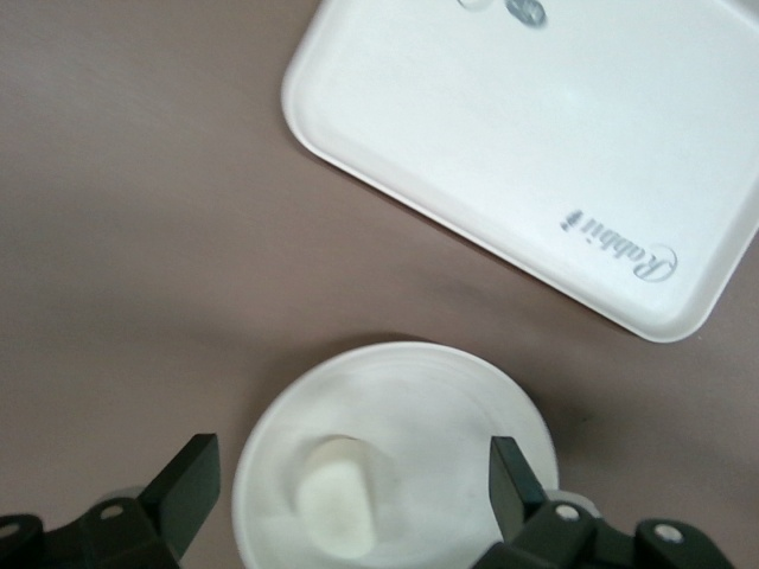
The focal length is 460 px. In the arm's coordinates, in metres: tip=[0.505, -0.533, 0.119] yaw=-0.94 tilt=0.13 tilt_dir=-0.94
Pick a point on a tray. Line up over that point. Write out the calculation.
Tray: pixel (581, 139)
Spot straight below the gripper: (342, 377)
Error right in the picture ≈ 0.152 m
Error up in the picture ≈ 0.142 m
Picture right, in the arm's axes = (cos(yaw), sin(yaw)) = (cos(-0.94), sin(-0.94)) = (0.590, -0.808)
Picture up, in the arm's axes = (-sin(yaw), cos(yaw)) = (0.808, 0.590)
Move = error right · picture right + error up · picture up = 0.152 · (0.590, -0.808) + 0.142 · (0.808, 0.590) = (0.204, -0.039) m
Goal = tip + move = (0.505, -0.533) + (0.204, -0.039) = (0.709, -0.572) m
Distance to move = √(0.204² + (-0.039)²) = 0.208 m
Lined up already (within 0.02 m)? 0.208 ≥ 0.02, so no
